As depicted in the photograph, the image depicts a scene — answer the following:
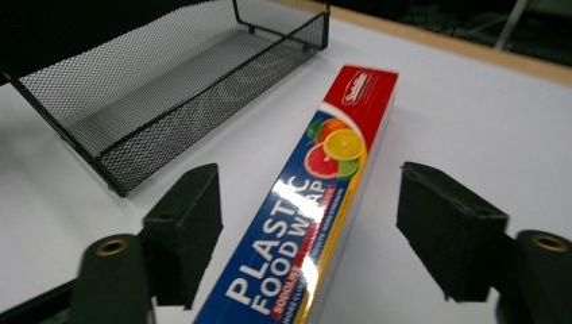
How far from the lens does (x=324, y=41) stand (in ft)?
1.23

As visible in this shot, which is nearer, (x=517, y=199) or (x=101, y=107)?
(x=517, y=199)

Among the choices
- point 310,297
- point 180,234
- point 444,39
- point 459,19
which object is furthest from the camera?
point 459,19

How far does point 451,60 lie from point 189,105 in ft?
1.05

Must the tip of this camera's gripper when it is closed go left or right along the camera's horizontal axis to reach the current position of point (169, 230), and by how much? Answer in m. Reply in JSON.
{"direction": "left", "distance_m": 0.036}

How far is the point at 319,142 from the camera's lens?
0.22 meters

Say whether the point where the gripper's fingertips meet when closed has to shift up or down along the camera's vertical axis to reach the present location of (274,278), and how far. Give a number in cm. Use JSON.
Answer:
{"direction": "down", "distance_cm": 5.3}

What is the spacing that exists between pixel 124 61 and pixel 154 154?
0.786 feet

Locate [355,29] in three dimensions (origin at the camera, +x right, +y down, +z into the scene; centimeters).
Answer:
(10.5, -19.9, 43.4)

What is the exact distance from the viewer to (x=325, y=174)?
0.641 feet

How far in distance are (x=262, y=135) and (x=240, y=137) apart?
0.02 m

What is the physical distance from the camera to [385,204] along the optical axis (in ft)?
0.79

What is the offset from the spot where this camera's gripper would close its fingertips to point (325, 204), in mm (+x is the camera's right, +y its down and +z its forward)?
(16, 17, 68)

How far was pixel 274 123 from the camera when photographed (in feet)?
1.03

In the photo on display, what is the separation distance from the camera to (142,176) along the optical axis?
0.868 ft

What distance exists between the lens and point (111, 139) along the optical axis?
1.038 ft

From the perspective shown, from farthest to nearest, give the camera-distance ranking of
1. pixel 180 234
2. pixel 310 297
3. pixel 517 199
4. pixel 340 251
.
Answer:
1. pixel 517 199
2. pixel 340 251
3. pixel 310 297
4. pixel 180 234

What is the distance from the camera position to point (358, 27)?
435 mm

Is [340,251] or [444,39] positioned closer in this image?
[340,251]

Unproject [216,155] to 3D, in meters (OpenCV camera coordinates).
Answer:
(-0.067, -0.007, 0.290)

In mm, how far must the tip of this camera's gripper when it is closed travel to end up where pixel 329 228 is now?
67

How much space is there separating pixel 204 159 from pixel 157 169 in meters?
0.04

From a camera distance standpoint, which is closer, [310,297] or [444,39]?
[310,297]

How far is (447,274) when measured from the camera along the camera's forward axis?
75 millimetres

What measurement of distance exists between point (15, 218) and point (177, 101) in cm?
19.0

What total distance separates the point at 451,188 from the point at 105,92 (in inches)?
16.46

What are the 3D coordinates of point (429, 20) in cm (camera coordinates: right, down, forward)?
(89.5, -87.7, 179.5)
